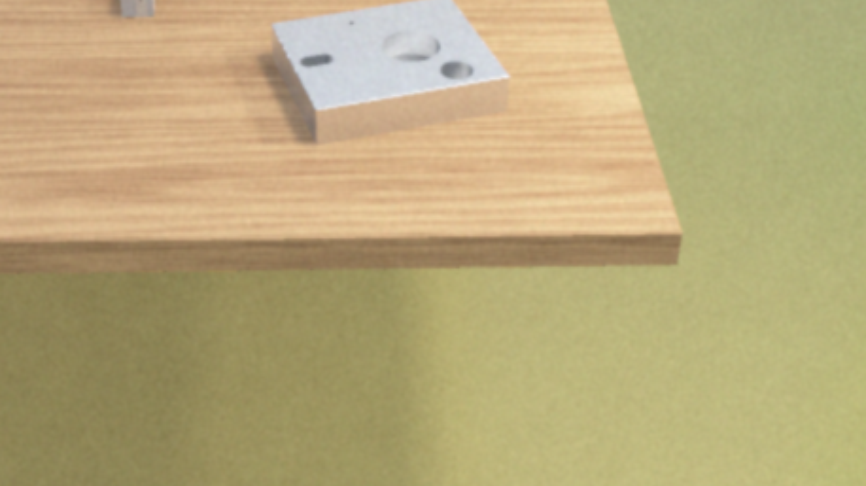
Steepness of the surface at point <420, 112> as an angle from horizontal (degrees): 90°
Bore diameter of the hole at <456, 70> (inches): 1.0 in
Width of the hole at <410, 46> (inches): 1.7 in
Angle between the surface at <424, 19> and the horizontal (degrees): 0°
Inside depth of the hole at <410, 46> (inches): 0.8 in
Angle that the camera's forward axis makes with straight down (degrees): 51°
